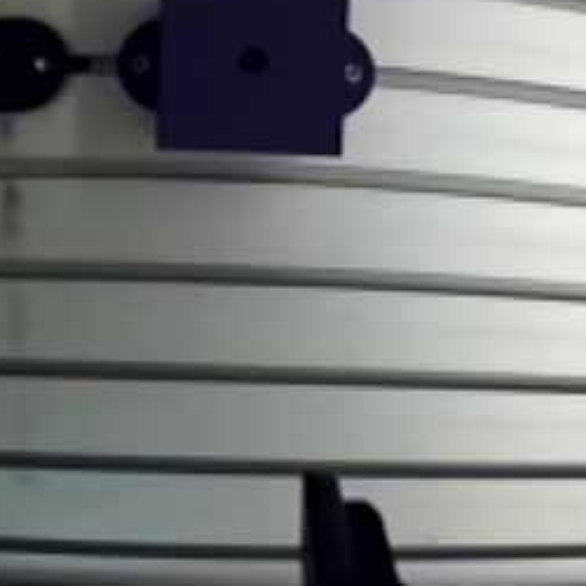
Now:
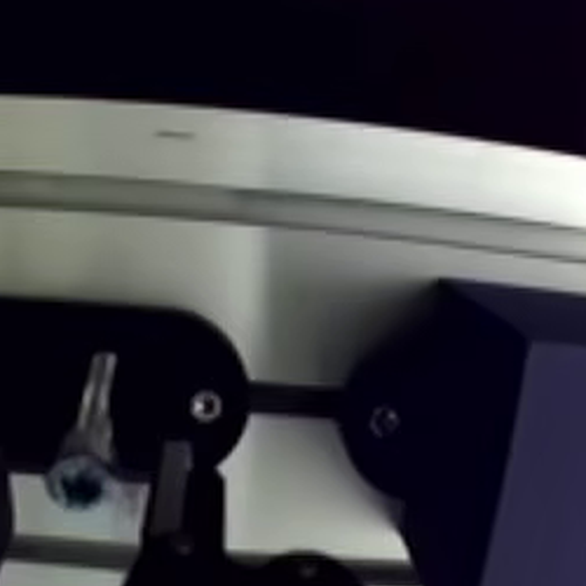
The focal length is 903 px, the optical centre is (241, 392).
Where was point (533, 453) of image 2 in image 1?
[174, 21]
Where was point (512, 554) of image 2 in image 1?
[172, 76]
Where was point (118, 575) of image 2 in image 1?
[1, 179]
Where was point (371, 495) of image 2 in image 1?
[145, 118]
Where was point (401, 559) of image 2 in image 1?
[169, 159]
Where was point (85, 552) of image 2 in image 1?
out of view
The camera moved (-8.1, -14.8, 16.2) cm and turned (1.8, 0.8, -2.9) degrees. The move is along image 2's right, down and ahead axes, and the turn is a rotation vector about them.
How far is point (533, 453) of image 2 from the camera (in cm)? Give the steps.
Match in image 1: (174, 21)
Lens distortion: too large to triangulate
Depth by eye ≈ 17.1 cm
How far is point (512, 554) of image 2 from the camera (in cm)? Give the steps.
Match in image 1: (172, 76)
Lens distortion: too large to triangulate
Depth by eye ≈ 17.7 cm
